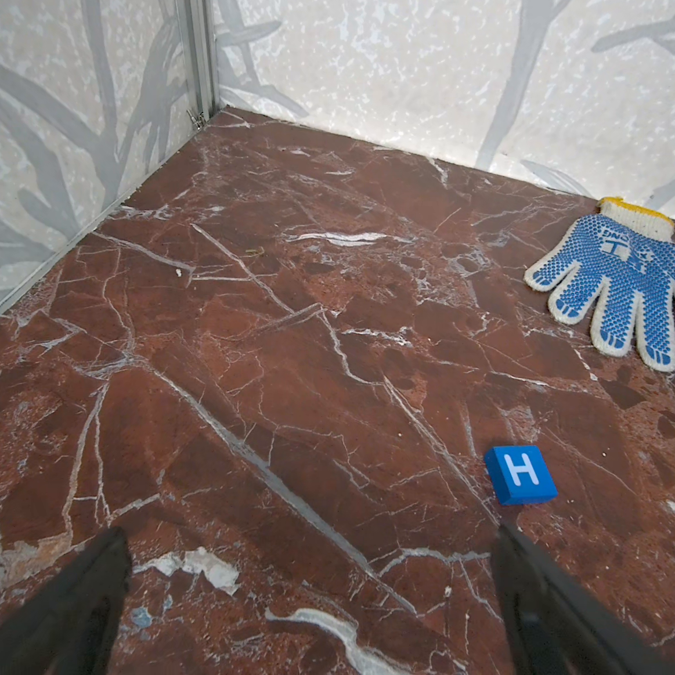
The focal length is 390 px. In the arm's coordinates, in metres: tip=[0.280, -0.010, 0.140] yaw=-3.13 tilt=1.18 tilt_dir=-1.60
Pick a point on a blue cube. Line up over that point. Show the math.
Blue cube: at (516, 468)
Going straight down, the gripper lands at: (278, 621)
Error right in the image ≈ 0.141 m
Error up in the image ≈ 0.070 m
Image right, in the arm's axes = (cos(yaw), sin(yaw)) = (cos(-3.13), sin(-3.13)) = (-1.000, -0.012)
Image up, in the arm's axes = (-sin(yaw), cos(yaw)) = (0.012, -1.000)
Move = error right × image right + error up × image up = 0.141 × (-1.000, -0.012) + 0.070 × (0.012, -1.000) = (-0.140, -0.072) m
Target = tip + move = (0.280, -0.010) + (-0.140, -0.072) = (0.140, -0.082) m
Distance to move = √((-0.140)² + (-0.072)²) = 0.157 m
Lined up before moving (within 0.02 m)? 0.157 ≥ 0.02, so no
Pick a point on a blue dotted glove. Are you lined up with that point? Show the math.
Blue dotted glove: at (617, 257)
Going straight down, the gripper lands at: (278, 621)
Error right in the image ≈ 0.320 m
Error up in the image ≈ 0.271 m
Image right, in the arm's axes = (cos(yaw), sin(yaw)) = (cos(-3.13), sin(-3.13)) = (-1.000, -0.012)
Image up, in the arm's axes = (-sin(yaw), cos(yaw)) = (0.012, -1.000)
Move = error right × image right + error up × image up = 0.320 × (-1.000, -0.012) + 0.271 × (0.012, -1.000) = (-0.317, -0.275) m
Target = tip + move = (0.280, -0.010) + (-0.317, -0.275) = (-0.037, -0.285) m
Distance to move = √((-0.317)² + (-0.275)²) = 0.420 m
Lined up (within 0.02 m)? 0.420 ≥ 0.02, so no
